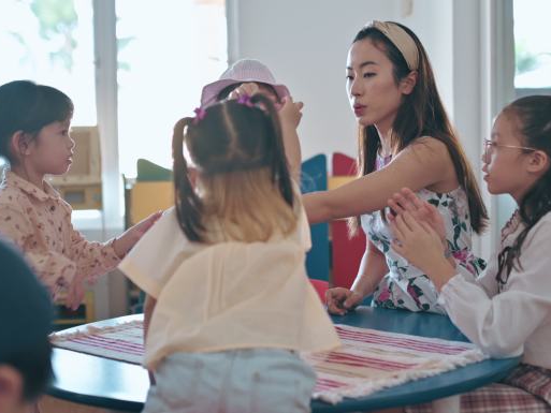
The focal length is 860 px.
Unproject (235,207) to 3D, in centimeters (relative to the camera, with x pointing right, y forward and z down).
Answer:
(-6, 121, 0)

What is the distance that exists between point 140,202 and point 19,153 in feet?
9.13

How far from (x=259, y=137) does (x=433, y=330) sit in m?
0.67

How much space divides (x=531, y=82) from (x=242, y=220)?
324 cm

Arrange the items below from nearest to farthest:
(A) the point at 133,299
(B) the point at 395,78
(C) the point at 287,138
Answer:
(C) the point at 287,138 < (B) the point at 395,78 < (A) the point at 133,299

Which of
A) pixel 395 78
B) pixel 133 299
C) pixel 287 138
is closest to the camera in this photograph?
pixel 287 138

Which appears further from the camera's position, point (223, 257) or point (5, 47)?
point (5, 47)

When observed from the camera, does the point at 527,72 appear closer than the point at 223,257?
No

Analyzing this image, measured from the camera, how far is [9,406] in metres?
0.70

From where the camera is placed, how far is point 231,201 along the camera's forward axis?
1.21 m

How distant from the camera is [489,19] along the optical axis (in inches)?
170

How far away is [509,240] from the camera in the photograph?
1638mm

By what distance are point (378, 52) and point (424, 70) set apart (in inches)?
4.8

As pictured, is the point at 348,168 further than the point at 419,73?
Yes

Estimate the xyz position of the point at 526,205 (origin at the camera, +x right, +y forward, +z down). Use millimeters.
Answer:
(481, 1650, -2)

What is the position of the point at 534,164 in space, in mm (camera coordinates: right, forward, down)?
(500, 1664, -81)

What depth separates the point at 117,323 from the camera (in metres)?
1.89

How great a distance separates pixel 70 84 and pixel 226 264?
14.2ft

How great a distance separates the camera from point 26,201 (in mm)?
1792

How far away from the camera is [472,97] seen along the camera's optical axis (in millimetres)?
4483

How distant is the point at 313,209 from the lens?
1879 mm

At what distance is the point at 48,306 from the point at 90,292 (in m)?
4.27

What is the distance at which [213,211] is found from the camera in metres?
1.22
